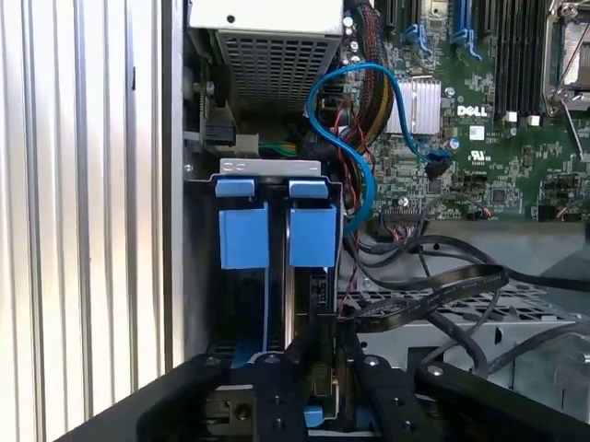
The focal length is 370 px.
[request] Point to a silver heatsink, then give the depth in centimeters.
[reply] (419, 103), 29 centimeters
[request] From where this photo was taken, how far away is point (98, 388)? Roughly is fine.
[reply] 30 centimeters.
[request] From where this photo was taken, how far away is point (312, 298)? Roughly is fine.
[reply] 17 centimeters.
